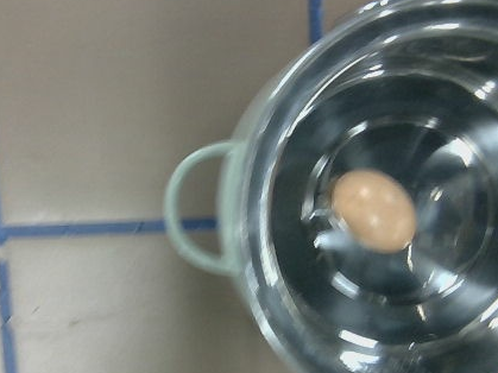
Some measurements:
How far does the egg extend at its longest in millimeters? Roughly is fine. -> ~59 millimetres
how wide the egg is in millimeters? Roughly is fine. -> ~41 millimetres
